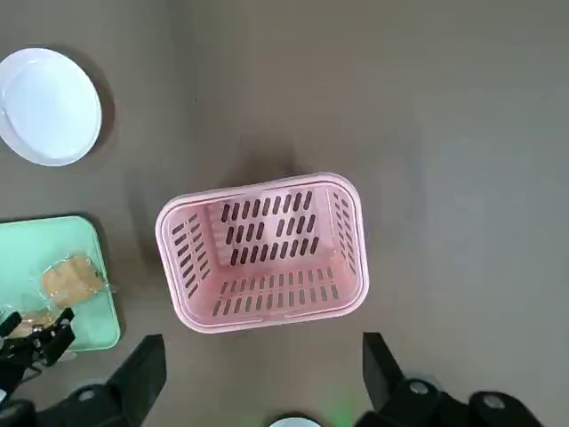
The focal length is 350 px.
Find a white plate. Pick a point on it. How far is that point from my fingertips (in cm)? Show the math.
Where the fingertips would meet: pixel (266, 335), depth ~ 15.6 cm
White plate: pixel (50, 104), depth ~ 57.3 cm
Ahead = object depth - fingertip depth = 57.3 - 15.6 = 41.7 cm
Right of the fingertips ~ -38.6 cm
Down from the fingertips ~ -24.0 cm
Straight-line distance = sqrt(ahead**2 + right**2 + down**2) = sqrt(41.7**2 + (-38.6)**2 + (-24.0)**2) = 61.7 cm
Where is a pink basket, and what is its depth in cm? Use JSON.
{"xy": [265, 253], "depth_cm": 62.5}
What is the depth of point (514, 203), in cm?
58.8
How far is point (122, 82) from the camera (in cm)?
56.3
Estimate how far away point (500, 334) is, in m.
0.645
